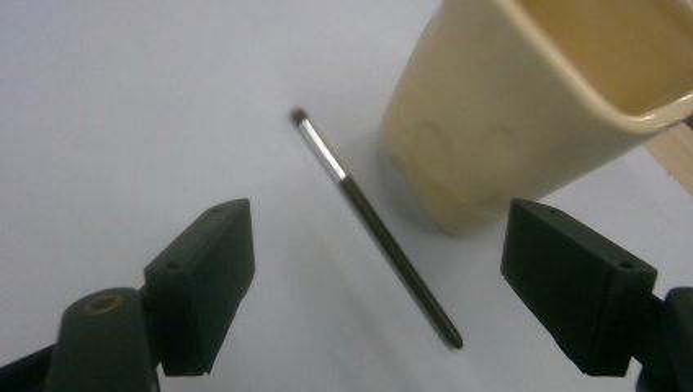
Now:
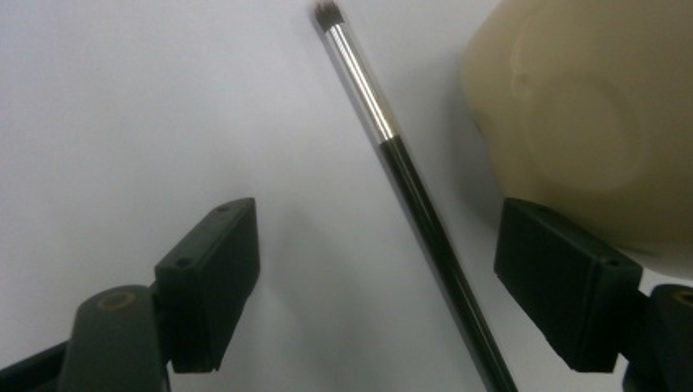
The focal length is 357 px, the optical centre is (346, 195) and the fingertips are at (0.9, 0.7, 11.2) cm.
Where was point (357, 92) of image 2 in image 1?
[320, 154]
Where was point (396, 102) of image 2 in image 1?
[345, 157]
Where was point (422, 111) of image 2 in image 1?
[362, 161]
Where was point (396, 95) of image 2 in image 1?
[344, 153]
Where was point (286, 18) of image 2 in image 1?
[271, 118]
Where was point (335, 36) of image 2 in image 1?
[305, 126]
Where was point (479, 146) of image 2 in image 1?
[399, 176]
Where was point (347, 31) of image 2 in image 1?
[312, 123]
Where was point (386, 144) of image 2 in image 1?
[342, 182]
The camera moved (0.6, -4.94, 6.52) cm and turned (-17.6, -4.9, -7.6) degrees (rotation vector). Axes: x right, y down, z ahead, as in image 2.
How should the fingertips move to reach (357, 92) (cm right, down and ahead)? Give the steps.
In image 1: (320, 154)
Lens distortion: small
Corrected for the turn = (320, 154) rotated by (17.6, 4.9, 7.6) degrees = (364, 34)
Shift in y = 34 - 92 = -58 px
Pixels from centre = 34 - 195 = -161 px
Depth = (focal length · move down - pixels from centre · move ahead) / shift = (357 · (-4.94) - (-161) · 6.52) / (-58) = (-1763.58 - (-1049.72)) / (-58) = -713.86 / (-58) = 12.3 cm
Right of the camera = (x - centre x) · depth / focal length = (357 - 346) · 12.3 / 357 = 0.4 cm
Down from the camera = (y - centre y) · depth / focal length = (92 - 195) · 12.3 / 357 = -3.5 cm
Offset = (right, down, depth) - fingertips = (0.4, -3.5, 12.3) - (0.9, 0.7, 11.2) = (-0.5, -4.2, 1.1) cm
Between the fingers? no
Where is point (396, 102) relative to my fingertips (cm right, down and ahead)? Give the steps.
In image 1: (345, 157)
Lens distortion: small
Corrected for the turn = (345, 157) rotated by (17.6, 4.9, 7.6) degrees = (390, 41)
Shift in y = 41 - 102 = -61 px
Pixels from centre = 41 - 195 = -154 px
Depth = (focal length · move down - pixels from centre · move ahead) / shift = (357 · (-4.94) - (-154) · 6.52) / (-61) = (-1763.58 - (-1004.08)) / (-61) = -759.5 / (-61) = 12.5 cm
Right of the camera = (x - centre x) · depth / focal length = (396 - 346) · 12.5 / 357 = 1.8 cm
Down from the camera = (y - centre y) · depth / focal length = (102 - 195) · 12.5 / 357 = -3.3 cm
Offset = (right, down, depth) - fingertips = (1.8, -3.3, 12.5) - (0.9, 0.7, 11.2) = (0.9, -4.0, 1.3) cm
Between the fingers? no
